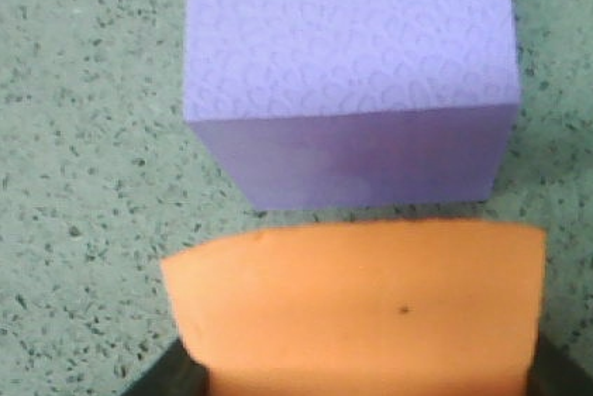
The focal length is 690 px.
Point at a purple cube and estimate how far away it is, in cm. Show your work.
Location: (351, 71)
Opposite edges: (185, 57), (514, 57)
Apparent span = 514 − 185 = 329 px
True span ≈ 5.9 cm
Distance = focal length × true span / apparent span = 690 × 5.9 / 329 = 12.4 cm
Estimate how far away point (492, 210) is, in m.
0.175
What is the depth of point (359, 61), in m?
0.123
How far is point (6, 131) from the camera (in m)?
0.193
